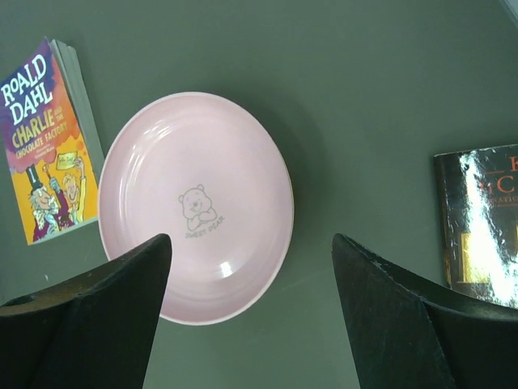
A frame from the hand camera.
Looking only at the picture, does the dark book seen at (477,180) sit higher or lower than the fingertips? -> higher
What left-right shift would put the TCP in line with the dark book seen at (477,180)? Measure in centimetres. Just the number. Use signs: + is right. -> 15.7
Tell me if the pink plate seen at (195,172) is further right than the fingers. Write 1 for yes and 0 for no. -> 0
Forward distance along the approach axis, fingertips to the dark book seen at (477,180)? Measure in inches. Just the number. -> 2.7
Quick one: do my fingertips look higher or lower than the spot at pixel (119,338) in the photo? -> higher
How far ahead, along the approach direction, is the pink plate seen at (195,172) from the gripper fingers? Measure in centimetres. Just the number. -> 12.8
